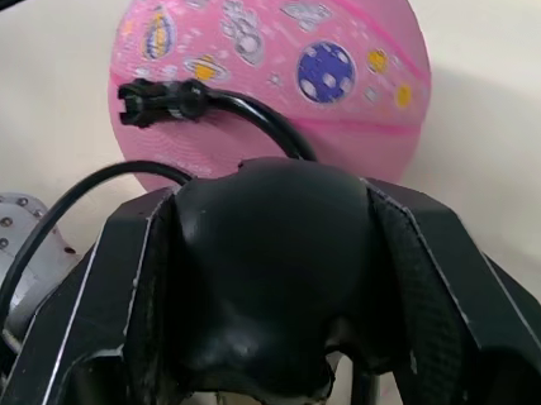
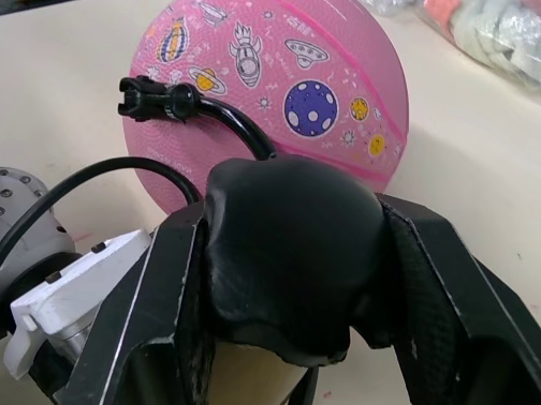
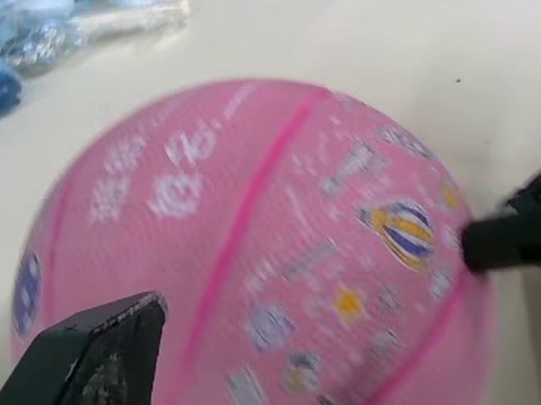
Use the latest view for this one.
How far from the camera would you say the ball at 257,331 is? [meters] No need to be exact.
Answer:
Around 0.16 m.
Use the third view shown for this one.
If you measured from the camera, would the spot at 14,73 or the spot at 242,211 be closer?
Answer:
The spot at 242,211 is nearer.
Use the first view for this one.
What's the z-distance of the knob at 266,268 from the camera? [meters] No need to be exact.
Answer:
Somewhere near 0.07 m.
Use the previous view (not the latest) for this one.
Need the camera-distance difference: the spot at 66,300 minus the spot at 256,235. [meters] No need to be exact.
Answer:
My estimate is 0.07 m.
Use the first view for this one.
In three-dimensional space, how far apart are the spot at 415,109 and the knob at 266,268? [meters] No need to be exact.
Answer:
Around 0.19 m, point to point.
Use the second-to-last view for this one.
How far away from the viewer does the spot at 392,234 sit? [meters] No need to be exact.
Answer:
About 0.08 m.
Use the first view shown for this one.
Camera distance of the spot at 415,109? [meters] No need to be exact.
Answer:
Maybe 0.25 m.
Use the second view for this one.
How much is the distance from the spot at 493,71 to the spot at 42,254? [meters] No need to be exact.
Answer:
Just about 0.50 m.
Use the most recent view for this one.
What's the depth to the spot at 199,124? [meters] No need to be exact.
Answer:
The camera is 0.19 m from the spot at 199,124.
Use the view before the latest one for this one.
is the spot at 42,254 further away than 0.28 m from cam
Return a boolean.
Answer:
False
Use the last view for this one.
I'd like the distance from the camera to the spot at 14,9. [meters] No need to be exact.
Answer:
It's 0.63 m away.
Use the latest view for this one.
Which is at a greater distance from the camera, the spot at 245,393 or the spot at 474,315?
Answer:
Farther: the spot at 474,315
